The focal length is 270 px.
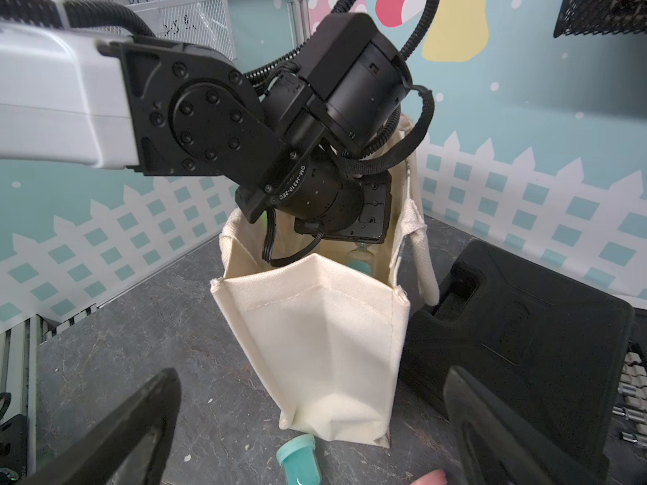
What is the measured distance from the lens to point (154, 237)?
0.609m

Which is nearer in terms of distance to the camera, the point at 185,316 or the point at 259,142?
the point at 259,142

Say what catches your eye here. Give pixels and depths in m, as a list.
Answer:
- black case (520, 335): 0.324 m

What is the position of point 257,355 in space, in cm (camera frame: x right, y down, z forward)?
(-5.3, 8.3, 21.6)

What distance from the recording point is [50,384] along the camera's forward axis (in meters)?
0.408

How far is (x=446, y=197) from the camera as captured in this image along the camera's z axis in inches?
23.32

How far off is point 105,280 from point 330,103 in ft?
2.128

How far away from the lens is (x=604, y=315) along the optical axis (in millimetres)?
331

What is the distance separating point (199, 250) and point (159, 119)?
1.704 ft

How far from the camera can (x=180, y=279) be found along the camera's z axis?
0.541 m

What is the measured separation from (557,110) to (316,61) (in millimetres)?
421

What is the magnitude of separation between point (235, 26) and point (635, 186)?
2.361 feet

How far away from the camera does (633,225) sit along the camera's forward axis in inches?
15.62

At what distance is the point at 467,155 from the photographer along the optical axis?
1.697ft

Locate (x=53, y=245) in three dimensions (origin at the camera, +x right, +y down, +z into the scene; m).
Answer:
(-0.506, 0.004, 0.486)

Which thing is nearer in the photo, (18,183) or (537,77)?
(537,77)

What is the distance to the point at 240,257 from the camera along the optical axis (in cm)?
19.6

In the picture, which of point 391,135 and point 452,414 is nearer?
point 452,414
